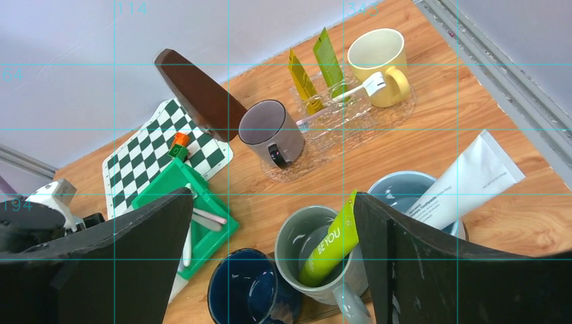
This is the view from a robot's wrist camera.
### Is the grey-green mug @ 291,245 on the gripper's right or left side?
From what I can see, right.

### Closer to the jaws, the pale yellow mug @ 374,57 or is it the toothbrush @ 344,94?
The toothbrush sits closer.

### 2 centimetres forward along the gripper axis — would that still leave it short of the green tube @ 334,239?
yes

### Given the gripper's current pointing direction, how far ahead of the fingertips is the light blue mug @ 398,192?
9.4 centimetres ahead.

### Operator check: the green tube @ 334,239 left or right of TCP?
Right, as far as I can tell.

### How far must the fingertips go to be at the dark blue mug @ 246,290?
Looks like 27.2 centimetres.

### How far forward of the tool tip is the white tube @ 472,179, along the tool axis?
About 5.5 centimetres, forward only.

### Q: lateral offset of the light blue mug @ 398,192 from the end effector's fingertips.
Roughly 13.2 centimetres to the right for the light blue mug @ 398,192.

